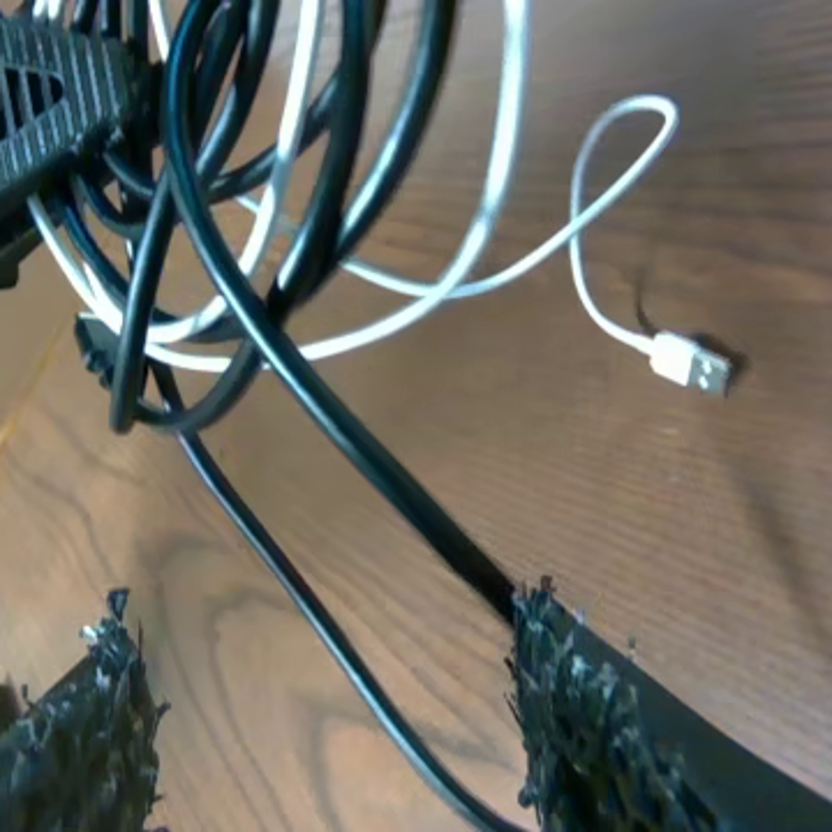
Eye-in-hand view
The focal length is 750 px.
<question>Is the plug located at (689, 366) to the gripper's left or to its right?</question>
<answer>right</answer>
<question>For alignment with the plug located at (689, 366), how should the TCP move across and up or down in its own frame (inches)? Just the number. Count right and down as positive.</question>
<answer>[5.1, 0.8]</answer>
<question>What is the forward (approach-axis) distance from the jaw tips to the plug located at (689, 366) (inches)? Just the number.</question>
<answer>6.7</answer>
